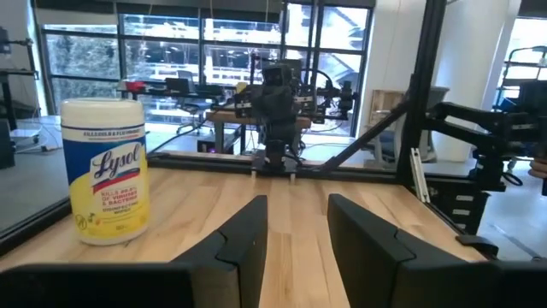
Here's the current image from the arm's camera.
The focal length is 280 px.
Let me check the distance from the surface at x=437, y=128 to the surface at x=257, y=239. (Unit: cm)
Close to 85.0 centimeters.

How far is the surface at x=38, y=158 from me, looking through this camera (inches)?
I'd estimate 133.4 inches.

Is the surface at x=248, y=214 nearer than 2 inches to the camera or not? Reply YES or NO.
NO

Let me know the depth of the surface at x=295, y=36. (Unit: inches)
Roughly 171.5 inches from the viewpoint.

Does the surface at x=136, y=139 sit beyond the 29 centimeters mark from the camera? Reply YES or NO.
YES

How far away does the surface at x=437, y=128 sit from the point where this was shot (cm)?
I'd estimate 78.0 centimeters.

